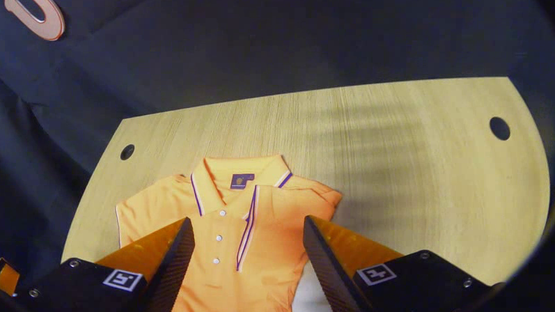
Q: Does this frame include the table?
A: yes
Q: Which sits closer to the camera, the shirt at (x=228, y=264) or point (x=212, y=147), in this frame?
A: the shirt at (x=228, y=264)
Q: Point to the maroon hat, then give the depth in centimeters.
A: no maroon hat visible
